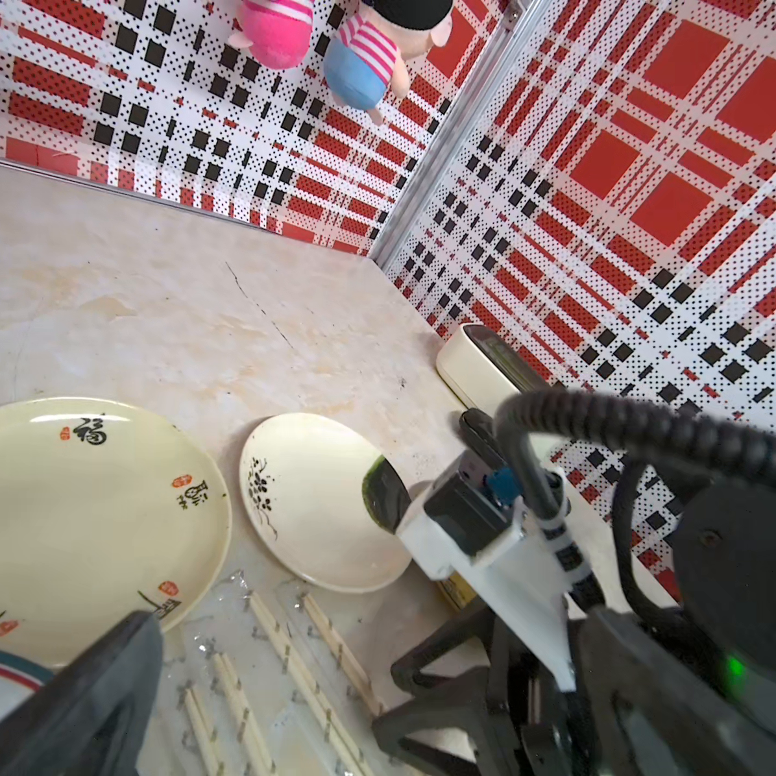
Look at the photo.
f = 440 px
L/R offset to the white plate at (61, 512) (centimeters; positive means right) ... -16.5
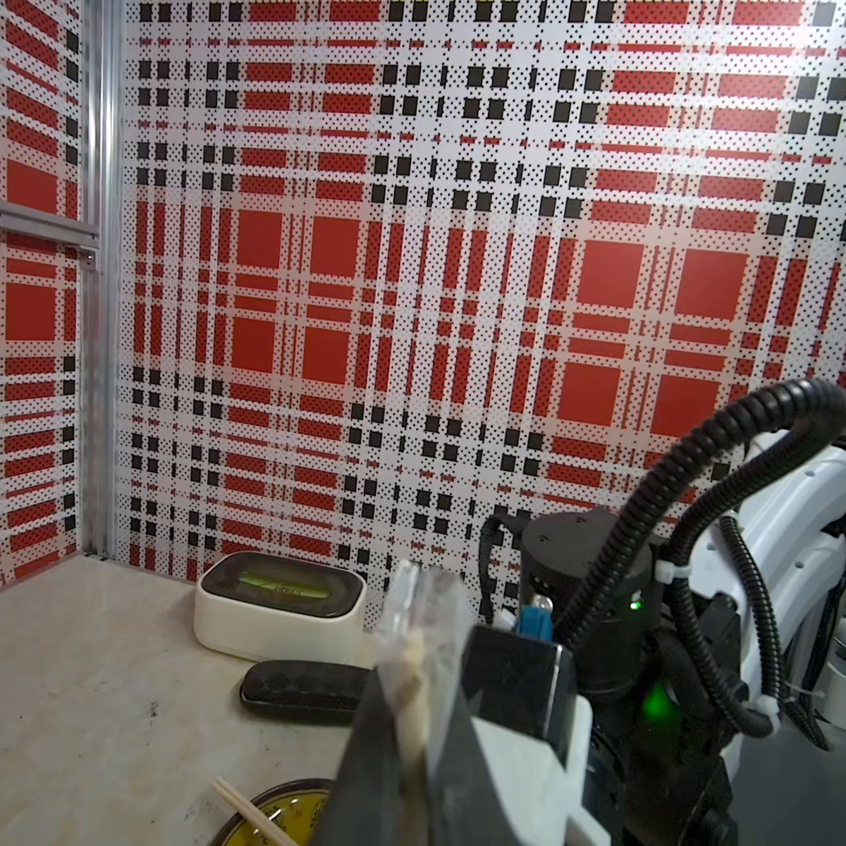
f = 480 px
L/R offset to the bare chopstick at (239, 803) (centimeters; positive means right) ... -13.1
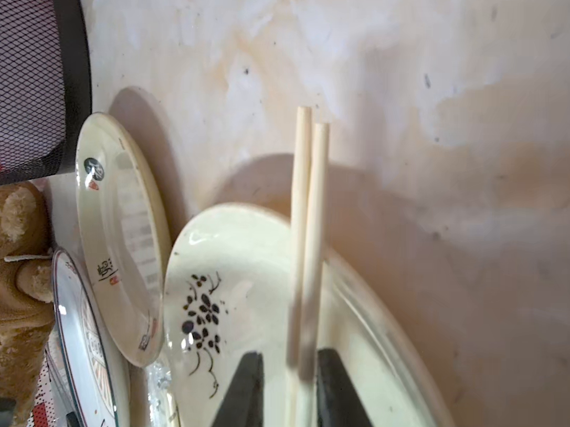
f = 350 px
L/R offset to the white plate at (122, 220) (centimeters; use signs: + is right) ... -12.1
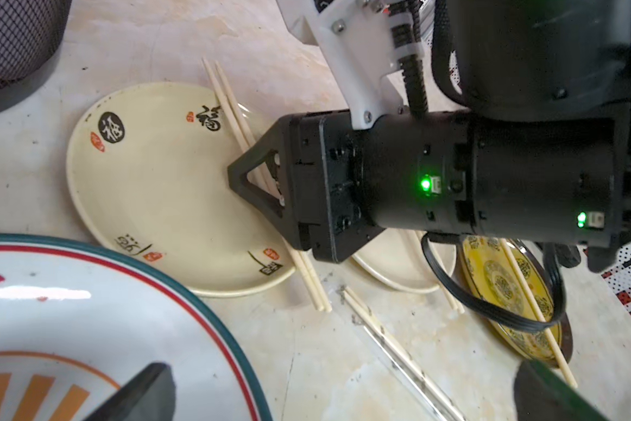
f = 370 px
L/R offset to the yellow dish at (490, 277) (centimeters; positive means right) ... 14.9
